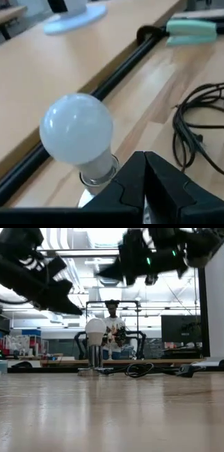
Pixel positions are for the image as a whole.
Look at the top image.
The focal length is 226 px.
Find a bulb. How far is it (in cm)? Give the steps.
Position in the image: (77, 133)
Edges: (47, 112), (110, 149)
Size in pixels = sqrt((110 - 47)^2 + (149 - 112)^2) = 73 px
Physical size: about 6.1 cm
Depth = focal length * physical size / size in pixels = 226 * 6.1 / 73 = 18.9 cm
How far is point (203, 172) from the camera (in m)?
0.273
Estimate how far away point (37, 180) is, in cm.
33.4
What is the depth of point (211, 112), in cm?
34.7
